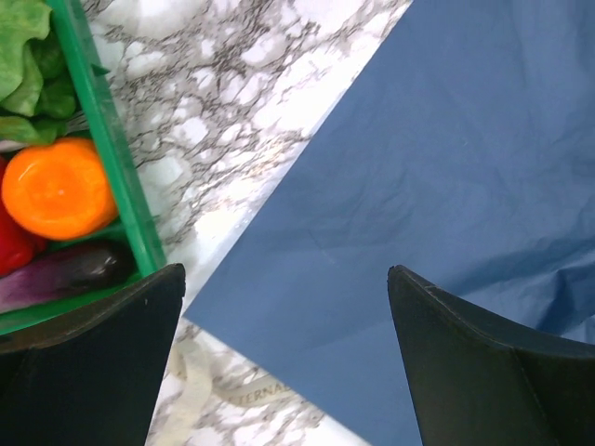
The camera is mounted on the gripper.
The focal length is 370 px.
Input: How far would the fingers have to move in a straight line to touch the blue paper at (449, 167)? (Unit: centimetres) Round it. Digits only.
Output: 23
